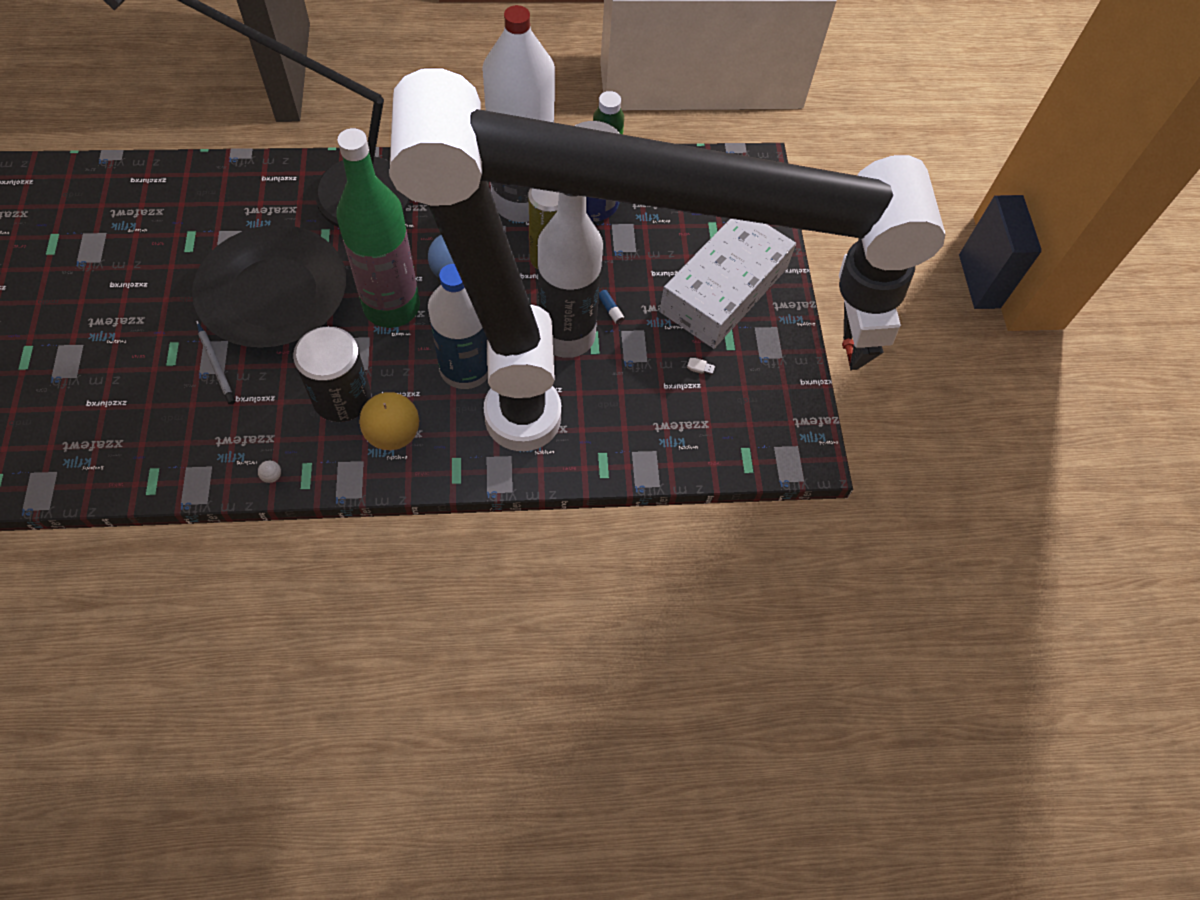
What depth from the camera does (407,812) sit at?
1820 mm

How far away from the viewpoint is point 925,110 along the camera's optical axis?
8.912ft

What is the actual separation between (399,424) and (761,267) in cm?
51.8

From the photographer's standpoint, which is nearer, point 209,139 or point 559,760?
point 559,760

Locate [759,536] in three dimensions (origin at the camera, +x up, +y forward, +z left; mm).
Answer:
(-187, 2109, -345)

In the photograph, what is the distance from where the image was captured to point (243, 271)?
1.31 metres

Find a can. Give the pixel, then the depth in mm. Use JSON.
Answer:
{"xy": [332, 373], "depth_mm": 1128}

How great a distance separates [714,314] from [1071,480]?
1.35 m

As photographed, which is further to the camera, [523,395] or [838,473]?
[838,473]

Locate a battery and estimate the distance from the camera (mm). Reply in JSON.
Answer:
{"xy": [611, 307], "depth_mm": 1307}

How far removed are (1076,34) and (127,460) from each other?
9.509 ft

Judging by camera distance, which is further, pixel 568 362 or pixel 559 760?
pixel 559 760

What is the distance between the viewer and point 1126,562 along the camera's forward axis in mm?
2125

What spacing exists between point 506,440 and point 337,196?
457 mm

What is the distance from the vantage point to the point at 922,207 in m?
0.89

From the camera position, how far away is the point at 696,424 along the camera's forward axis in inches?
49.13

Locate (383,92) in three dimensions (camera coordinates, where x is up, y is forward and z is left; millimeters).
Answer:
(969, 2643, 587)

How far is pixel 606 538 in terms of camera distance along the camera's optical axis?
208.9 centimetres

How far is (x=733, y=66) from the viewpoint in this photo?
2.54 m
